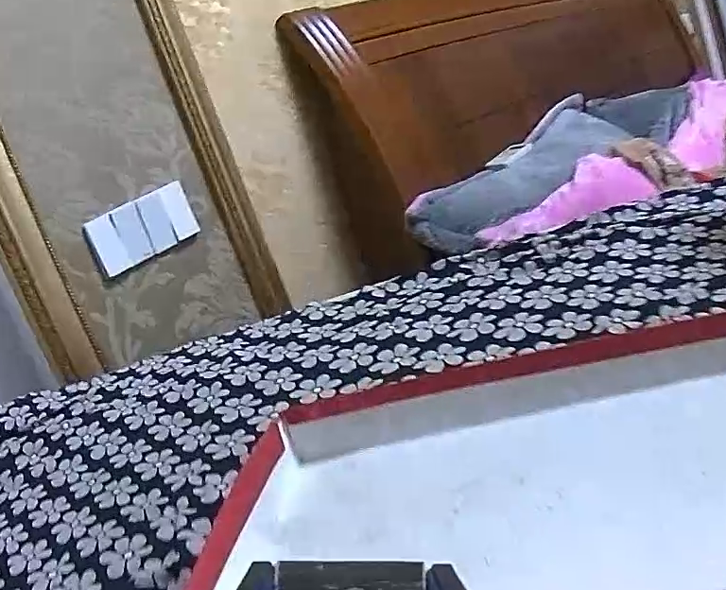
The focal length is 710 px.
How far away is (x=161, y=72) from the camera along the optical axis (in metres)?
1.060

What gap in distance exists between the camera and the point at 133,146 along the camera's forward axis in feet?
3.378

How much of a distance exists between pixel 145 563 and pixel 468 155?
1206 mm

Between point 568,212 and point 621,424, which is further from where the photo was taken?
point 568,212

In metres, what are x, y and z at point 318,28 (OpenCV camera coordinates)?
(-0.081, -0.501, 1.255)

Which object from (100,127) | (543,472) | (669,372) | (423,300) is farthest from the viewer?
(100,127)

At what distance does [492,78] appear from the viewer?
1.541 m

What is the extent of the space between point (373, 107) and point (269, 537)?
1.047m

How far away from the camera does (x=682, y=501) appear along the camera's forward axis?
276mm

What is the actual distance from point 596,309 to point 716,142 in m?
1.229

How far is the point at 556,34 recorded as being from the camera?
176.1cm

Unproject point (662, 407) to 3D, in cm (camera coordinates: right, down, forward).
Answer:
(15.7, 5.5, 34.3)

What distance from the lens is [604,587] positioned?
24.8 centimetres

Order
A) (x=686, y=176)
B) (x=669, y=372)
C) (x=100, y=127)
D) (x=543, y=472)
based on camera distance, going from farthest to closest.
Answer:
(x=686, y=176) > (x=100, y=127) > (x=669, y=372) > (x=543, y=472)

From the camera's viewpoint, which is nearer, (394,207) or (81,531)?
(81,531)

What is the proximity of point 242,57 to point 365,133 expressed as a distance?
262 mm

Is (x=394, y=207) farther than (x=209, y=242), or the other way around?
(x=394, y=207)

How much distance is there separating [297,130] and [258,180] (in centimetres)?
13.7

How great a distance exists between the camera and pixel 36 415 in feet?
2.143

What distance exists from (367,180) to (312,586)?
1195mm

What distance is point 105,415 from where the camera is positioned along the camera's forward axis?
59.1 cm

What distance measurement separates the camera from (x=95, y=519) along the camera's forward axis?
434mm

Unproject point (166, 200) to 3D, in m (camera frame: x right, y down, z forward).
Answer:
(-0.300, -0.151, 1.059)
